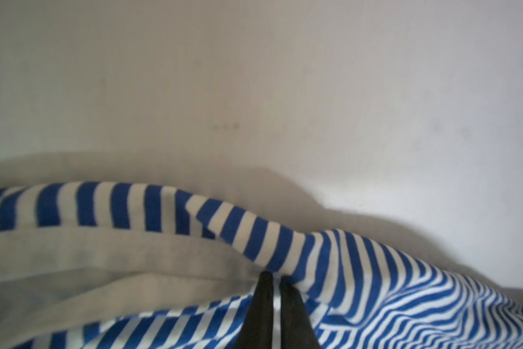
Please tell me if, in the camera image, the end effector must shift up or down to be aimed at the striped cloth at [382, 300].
Down.
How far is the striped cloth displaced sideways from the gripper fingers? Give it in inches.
2.2 in right.
